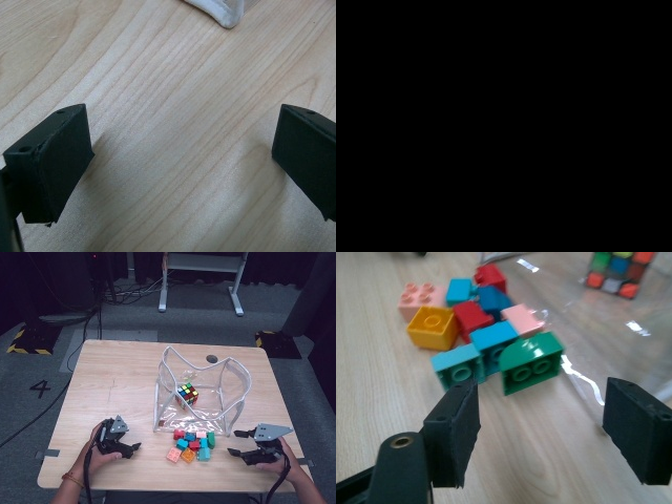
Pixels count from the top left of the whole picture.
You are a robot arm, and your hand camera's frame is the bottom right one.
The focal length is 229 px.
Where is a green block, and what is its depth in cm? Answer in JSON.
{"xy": [531, 362], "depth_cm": 16.5}
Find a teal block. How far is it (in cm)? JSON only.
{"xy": [459, 370], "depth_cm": 15.8}
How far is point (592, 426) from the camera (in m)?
0.161
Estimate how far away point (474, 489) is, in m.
0.137
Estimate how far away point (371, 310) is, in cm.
22.9
